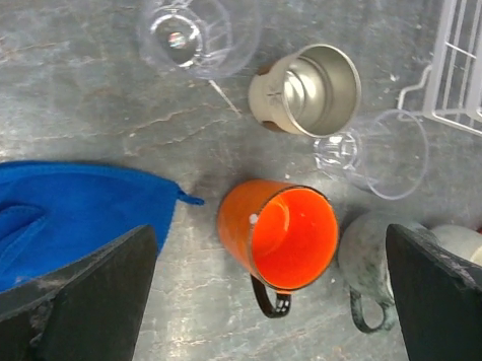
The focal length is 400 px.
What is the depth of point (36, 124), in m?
0.31
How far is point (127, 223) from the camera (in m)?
0.34
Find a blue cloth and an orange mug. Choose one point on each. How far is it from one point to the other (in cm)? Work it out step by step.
Blue cloth: pixel (21, 219), depth ≈ 29.8 cm
Orange mug: pixel (276, 226), depth ≈ 40.4 cm
Gap across the image ≈ 19.5 cm
Depth gap = 40.4 − 29.8 = 10.6 cm
Straight-line distance = √(gap across the image² + depth gap²) = √(19.5² + 10.6²) = 22.2 cm
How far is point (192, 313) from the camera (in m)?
0.38
